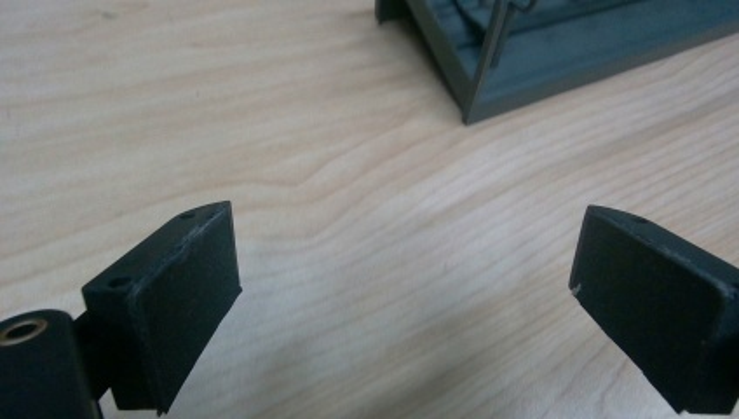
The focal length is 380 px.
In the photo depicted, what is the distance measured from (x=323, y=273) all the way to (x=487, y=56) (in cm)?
10.8

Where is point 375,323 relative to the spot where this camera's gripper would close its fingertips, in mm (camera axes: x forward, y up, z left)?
(12, -30, 8)

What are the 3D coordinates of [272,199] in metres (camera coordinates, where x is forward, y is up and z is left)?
(0.151, 0.004, 0.039)

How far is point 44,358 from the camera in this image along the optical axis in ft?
0.171

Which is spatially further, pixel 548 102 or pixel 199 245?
pixel 548 102

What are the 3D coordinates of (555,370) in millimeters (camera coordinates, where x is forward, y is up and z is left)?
(119, -51, -59)

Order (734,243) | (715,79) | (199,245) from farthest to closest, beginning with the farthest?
(715,79)
(734,243)
(199,245)

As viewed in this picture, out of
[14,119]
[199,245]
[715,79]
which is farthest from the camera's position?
[715,79]

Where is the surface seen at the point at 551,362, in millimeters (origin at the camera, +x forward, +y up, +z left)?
(120, -49, -58)

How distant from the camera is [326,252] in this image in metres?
0.140

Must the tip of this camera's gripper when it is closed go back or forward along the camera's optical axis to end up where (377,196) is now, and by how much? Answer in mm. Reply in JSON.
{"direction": "forward", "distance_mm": 41}

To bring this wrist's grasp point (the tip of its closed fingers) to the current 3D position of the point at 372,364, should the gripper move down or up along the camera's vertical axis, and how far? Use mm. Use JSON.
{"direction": "down", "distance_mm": 41}

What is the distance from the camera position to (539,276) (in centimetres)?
13.6

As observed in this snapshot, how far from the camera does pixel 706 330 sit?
63 millimetres

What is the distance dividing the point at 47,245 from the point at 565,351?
0.606ft

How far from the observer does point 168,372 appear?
0.219ft

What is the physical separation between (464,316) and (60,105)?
203 mm

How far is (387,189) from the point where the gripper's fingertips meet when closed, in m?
0.045

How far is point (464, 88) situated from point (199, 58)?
5.42 inches

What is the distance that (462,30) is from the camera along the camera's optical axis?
0.561 ft

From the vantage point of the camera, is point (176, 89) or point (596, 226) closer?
point (596, 226)

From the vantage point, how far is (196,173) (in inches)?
6.18

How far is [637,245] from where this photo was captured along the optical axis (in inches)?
2.96

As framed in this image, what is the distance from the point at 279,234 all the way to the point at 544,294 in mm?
98

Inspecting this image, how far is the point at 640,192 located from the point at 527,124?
0.056 m

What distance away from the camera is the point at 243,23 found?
0.714 ft

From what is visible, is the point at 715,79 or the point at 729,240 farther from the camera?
the point at 715,79
